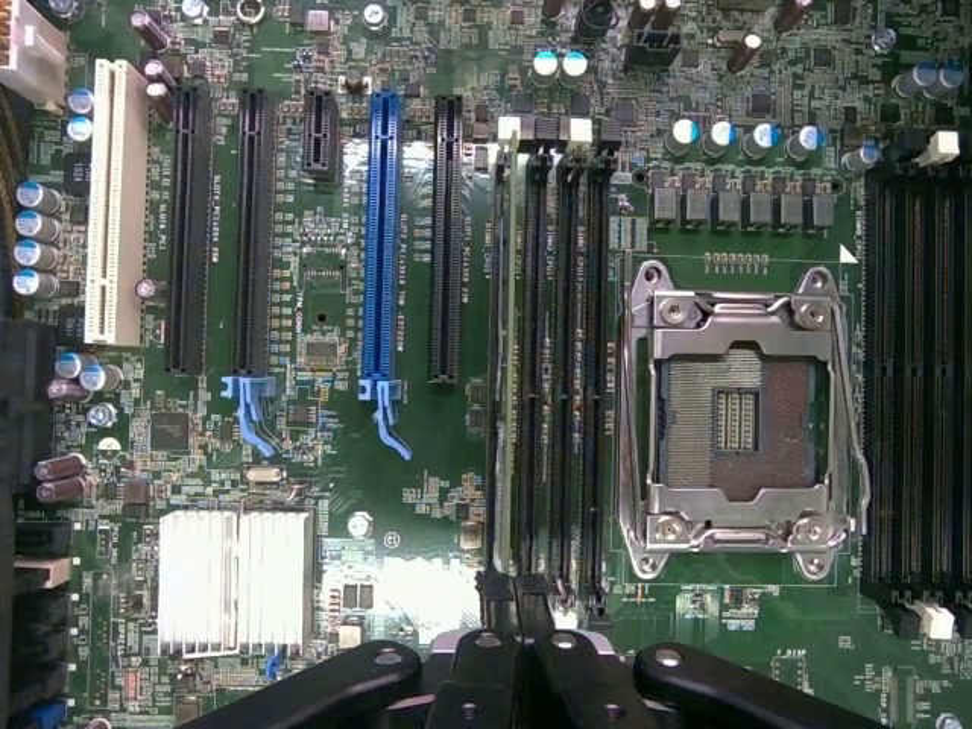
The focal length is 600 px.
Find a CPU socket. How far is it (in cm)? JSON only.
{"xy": [737, 429], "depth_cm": 19.6}
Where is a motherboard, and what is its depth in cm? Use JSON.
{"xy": [403, 299], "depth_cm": 19.5}
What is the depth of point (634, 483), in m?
0.19
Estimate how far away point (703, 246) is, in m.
0.20
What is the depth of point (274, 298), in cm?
19.4
